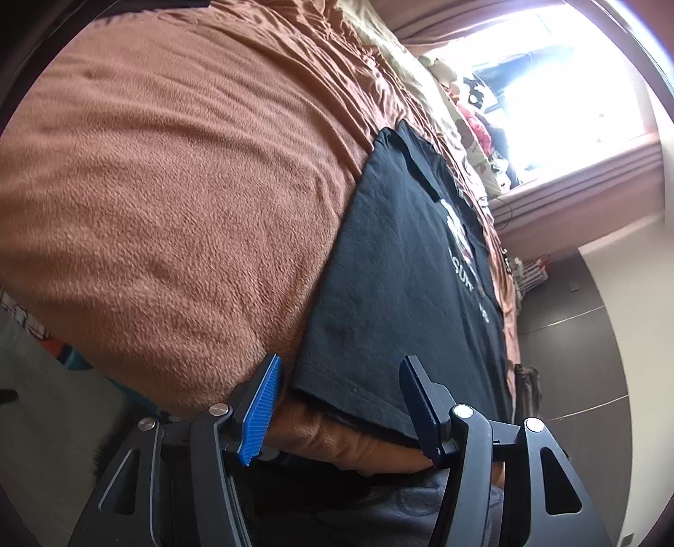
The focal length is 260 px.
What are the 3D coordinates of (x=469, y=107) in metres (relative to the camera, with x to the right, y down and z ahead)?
(0.923, -1.310, 1.320)

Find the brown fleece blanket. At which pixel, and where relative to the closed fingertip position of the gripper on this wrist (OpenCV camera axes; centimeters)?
(168, 189), offset (-7.3, -7.9, -4.2)

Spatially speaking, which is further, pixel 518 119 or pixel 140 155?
pixel 518 119

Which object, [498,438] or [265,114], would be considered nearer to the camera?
[498,438]

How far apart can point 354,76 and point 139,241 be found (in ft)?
1.91

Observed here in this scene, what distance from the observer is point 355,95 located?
1.244 ft

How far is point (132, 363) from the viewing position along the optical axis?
0.07m

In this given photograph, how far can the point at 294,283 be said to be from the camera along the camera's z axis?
13.1 centimetres

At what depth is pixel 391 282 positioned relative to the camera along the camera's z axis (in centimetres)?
19.3

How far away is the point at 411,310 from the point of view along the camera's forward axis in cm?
20.8

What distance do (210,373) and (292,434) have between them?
1.86 inches

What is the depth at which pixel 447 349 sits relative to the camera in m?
0.25

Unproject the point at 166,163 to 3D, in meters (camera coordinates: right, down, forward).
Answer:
(-0.079, -0.059, 0.089)

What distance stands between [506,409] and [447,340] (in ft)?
0.95

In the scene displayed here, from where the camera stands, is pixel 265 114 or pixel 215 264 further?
pixel 265 114

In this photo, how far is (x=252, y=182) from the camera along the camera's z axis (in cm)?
13.0

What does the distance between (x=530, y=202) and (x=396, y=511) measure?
1.88 m

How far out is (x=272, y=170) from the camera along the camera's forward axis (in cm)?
14.5
